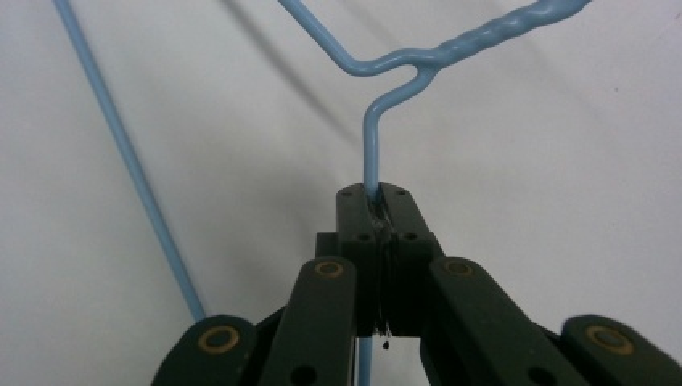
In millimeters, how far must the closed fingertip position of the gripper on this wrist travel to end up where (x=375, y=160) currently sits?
32

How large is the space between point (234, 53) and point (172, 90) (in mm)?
28

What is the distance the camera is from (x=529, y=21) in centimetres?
13.9

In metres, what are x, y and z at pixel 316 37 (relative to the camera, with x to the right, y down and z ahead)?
(-0.010, -0.061, 0.138)

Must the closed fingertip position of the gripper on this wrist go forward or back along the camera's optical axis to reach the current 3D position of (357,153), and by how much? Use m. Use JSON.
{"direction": "forward", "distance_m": 0.031}

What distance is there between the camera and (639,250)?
15.4 cm

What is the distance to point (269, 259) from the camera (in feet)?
0.48

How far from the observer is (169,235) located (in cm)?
14.3

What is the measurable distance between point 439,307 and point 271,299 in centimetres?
9.9

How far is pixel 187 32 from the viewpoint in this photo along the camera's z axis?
136mm

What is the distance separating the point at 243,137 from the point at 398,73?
67mm

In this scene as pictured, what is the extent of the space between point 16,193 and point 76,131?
0.04 meters

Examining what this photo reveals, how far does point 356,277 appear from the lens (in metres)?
0.07

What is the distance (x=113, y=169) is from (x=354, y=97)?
10.1 centimetres

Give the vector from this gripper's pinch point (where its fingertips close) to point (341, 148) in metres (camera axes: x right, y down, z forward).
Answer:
(-0.008, -0.024, 0.031)

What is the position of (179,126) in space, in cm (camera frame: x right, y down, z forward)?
(-6.4, -2.6, 13.9)

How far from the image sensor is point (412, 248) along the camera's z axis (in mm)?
77

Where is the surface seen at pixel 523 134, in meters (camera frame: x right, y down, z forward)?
(0.077, -0.024, 0.146)

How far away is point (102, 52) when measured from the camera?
0.14 metres

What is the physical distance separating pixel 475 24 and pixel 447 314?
0.404ft

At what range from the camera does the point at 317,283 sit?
6.6cm

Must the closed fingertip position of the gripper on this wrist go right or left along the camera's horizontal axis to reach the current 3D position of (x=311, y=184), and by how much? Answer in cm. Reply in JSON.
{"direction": "left", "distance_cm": 2.1}
